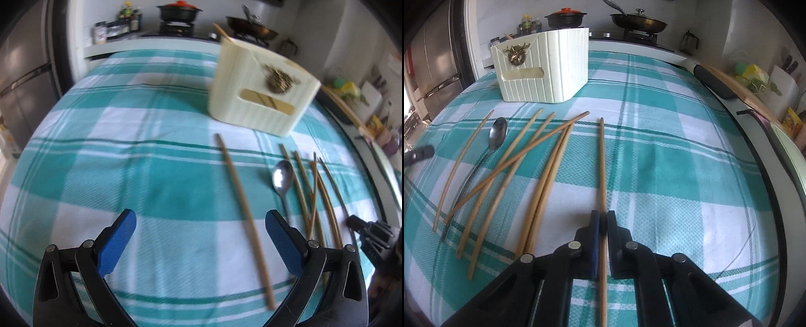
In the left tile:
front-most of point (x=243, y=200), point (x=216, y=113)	point (x=243, y=200)
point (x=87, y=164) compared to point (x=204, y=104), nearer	point (x=87, y=164)
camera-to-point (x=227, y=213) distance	15.3 centimetres
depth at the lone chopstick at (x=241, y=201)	16.3 centimetres
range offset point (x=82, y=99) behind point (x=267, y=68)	7.2 centimetres
